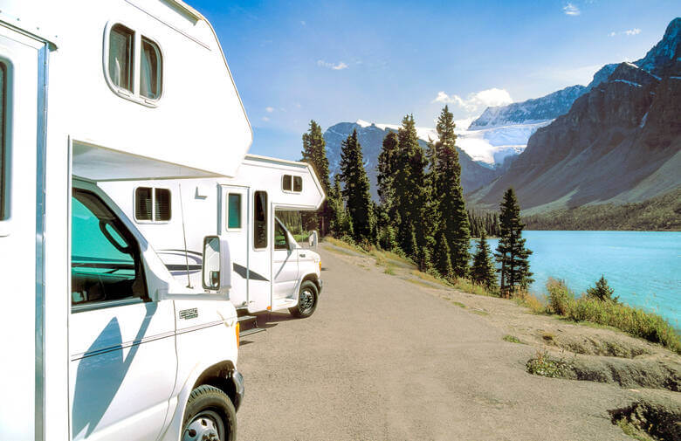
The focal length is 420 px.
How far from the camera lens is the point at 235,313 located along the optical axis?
3.77 m

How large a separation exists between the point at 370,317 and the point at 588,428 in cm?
613

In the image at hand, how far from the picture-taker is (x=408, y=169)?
4500cm

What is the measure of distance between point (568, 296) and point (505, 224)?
120 ft

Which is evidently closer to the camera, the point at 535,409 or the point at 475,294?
the point at 535,409

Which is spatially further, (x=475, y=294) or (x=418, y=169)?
(x=418, y=169)

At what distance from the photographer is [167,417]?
2791 millimetres

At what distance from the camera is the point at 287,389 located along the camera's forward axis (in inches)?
228

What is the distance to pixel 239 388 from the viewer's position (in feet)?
11.5

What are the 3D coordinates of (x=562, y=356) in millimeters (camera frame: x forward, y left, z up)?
(7199, -3850, -2360)

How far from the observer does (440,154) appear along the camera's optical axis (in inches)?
1908

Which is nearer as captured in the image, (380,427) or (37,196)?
(37,196)

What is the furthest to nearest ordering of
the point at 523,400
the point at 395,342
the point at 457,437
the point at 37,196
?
the point at 395,342 > the point at 523,400 > the point at 457,437 > the point at 37,196

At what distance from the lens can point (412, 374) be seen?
651 cm

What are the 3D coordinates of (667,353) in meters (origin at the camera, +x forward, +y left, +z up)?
(8.52, -6.71, -2.72)

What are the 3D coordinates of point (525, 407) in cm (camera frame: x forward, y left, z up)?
(530, -236, -238)

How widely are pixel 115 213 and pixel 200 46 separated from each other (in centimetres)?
149

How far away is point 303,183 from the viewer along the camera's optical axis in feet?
30.8

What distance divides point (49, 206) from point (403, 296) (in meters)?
12.5

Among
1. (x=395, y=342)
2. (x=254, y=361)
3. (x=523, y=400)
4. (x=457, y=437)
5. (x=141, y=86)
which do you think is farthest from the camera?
(x=395, y=342)

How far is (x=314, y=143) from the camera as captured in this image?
164ft

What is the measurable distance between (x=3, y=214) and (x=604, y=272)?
64440 mm

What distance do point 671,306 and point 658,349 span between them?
29401 mm
